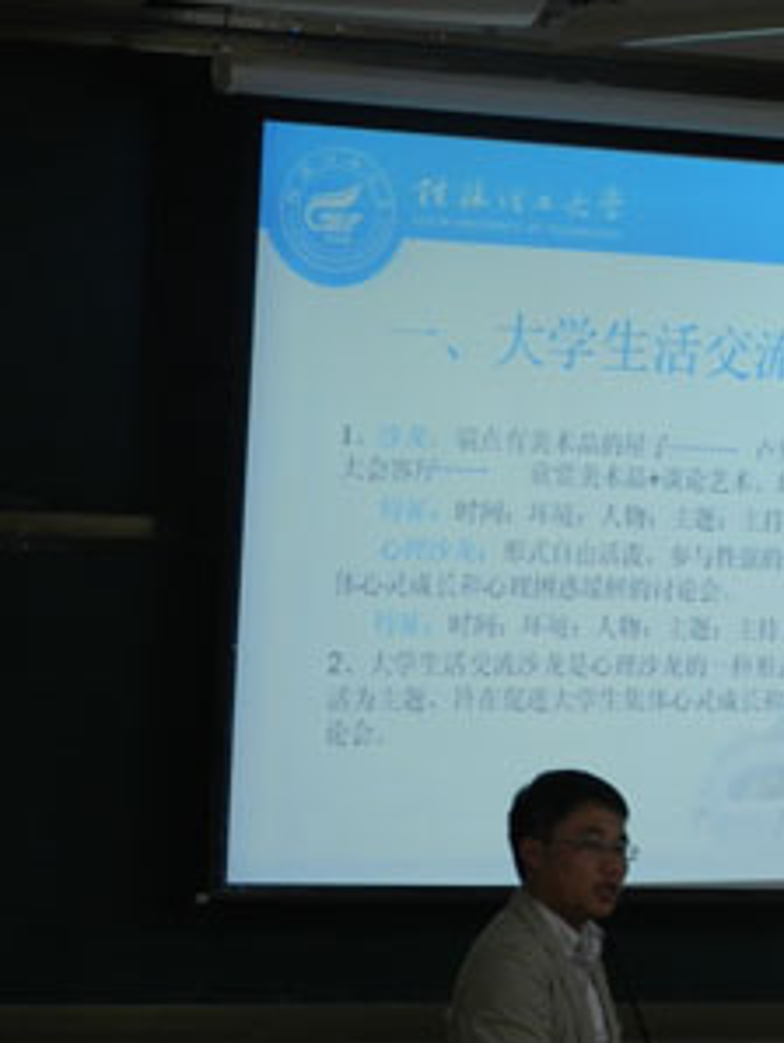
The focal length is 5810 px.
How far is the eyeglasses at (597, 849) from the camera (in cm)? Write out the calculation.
Opposite edges: (548, 838), (637, 852)
True size ≈ 15.0 cm
Size in pixels = sqrt((637 - 548)^2 + (852 - 838)^2) = 90 px
Distance from the camera = focal length * true size / size in pixels = 5810 * 15.0 / 90 = 968.3 cm
